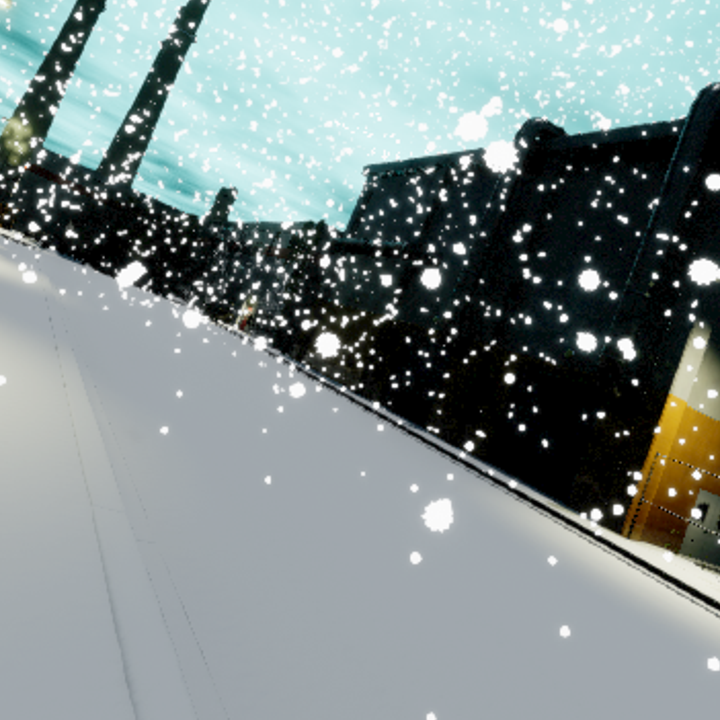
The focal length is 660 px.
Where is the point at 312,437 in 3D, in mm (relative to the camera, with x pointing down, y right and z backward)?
(1971, -1228, -18032)

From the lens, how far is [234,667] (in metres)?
5.37

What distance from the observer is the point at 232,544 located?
7.90m

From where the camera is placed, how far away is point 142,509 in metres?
7.61

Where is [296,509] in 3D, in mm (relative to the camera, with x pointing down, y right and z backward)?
(2215, -950, -10459)

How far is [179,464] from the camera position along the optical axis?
1027 centimetres

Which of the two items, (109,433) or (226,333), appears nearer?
(109,433)

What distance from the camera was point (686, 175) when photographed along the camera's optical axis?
22452 mm

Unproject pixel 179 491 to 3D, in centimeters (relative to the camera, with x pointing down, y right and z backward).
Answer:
(166, -235, -902)

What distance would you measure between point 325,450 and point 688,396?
43.9 feet

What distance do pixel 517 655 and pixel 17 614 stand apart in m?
5.78

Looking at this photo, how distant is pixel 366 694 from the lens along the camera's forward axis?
19.1ft

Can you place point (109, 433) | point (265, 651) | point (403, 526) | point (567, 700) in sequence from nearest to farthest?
point (265, 651), point (567, 700), point (109, 433), point (403, 526)

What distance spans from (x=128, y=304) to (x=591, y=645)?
34.8 m

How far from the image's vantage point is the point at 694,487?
79.5 ft

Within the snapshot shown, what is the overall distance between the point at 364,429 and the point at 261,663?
19369mm

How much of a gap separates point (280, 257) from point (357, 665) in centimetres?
5501

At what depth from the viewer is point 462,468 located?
25.5 m

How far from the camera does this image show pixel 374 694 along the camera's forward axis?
586 centimetres

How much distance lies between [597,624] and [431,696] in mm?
5904

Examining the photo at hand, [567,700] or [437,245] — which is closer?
[567,700]

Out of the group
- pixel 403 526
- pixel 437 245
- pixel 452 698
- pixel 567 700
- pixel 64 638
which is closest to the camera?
pixel 64 638

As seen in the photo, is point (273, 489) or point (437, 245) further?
point (437, 245)
